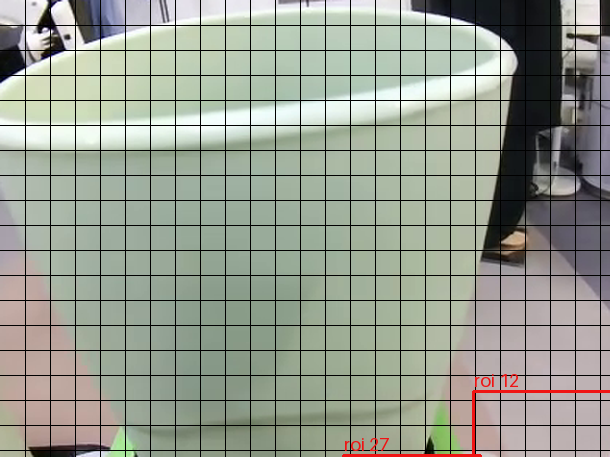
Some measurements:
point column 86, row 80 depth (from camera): 0.099 m
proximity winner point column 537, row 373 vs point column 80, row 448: Point column 80, row 448
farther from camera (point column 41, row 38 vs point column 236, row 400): Point column 41, row 38
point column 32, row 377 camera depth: 0.494 m
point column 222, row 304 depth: 0.060 m
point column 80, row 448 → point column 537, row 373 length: 1.538 m
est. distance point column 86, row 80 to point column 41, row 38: 0.527 m
